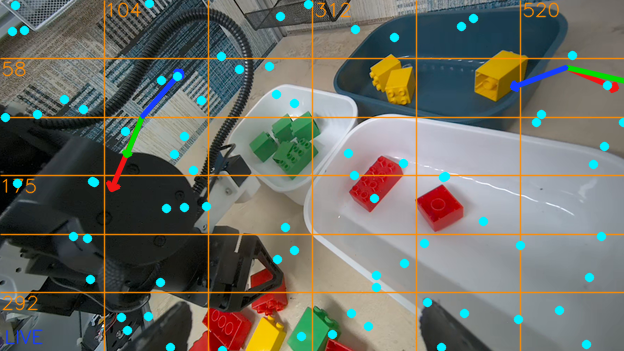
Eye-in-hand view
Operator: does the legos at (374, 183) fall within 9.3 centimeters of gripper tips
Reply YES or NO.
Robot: NO
